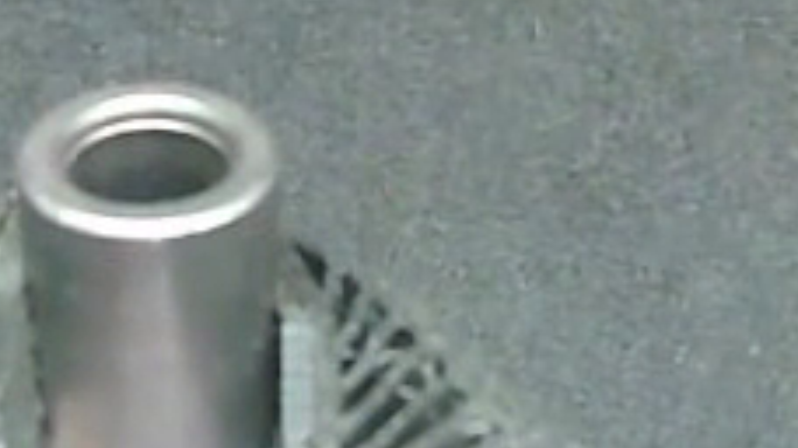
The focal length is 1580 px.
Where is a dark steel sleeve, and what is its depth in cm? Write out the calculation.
Position in the image: (152, 376)
Opposite edges: (33, 354), (277, 335)
Size in the image = √((277 − 33)² + (354 − 335)²) = 245 px
Physical size ≈ 1.9 cm
Depth = focal length × physical size / size in the image = 1580 × 1.9 / 245 = 12.3 cm
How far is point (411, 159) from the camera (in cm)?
20.3
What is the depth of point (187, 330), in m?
0.12
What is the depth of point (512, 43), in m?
0.20
